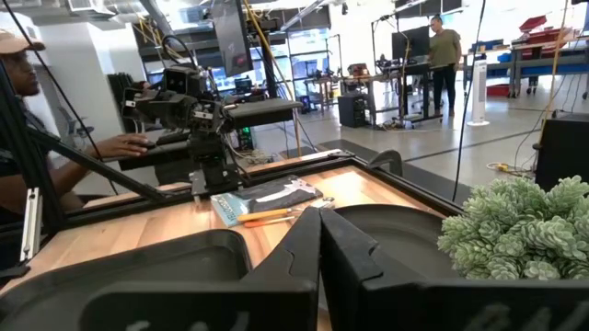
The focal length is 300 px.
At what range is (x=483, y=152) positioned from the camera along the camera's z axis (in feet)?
10.920

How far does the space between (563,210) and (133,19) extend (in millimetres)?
5989

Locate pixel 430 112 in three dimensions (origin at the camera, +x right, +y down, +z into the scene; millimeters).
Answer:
(2374, -954, 5101)

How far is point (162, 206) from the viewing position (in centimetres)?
71.7

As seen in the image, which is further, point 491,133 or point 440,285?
point 491,133

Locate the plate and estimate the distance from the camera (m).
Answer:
(390, 230), 0.474 m

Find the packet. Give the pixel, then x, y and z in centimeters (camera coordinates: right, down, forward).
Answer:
(267, 198), at (-5.5, 6.7, 66.9)

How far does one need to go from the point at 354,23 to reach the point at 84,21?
14.828 ft

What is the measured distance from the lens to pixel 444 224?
0.990 ft

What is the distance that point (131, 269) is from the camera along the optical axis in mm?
480

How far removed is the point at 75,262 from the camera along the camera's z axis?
526mm

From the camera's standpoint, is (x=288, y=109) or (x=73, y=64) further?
(x=73, y=64)

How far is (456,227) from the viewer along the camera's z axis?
11.34 inches

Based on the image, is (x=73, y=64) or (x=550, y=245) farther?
(x=73, y=64)

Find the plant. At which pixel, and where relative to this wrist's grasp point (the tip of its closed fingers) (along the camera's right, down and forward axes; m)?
(524, 230), offset (0.181, 0.033, 0.134)

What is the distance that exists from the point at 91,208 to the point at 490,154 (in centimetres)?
366.7

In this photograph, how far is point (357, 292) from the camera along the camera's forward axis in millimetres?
66

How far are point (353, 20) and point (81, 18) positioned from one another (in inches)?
178.17

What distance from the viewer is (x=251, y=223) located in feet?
1.881

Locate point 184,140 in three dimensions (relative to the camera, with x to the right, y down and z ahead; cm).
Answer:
(-42.7, -11.1, 118.4)
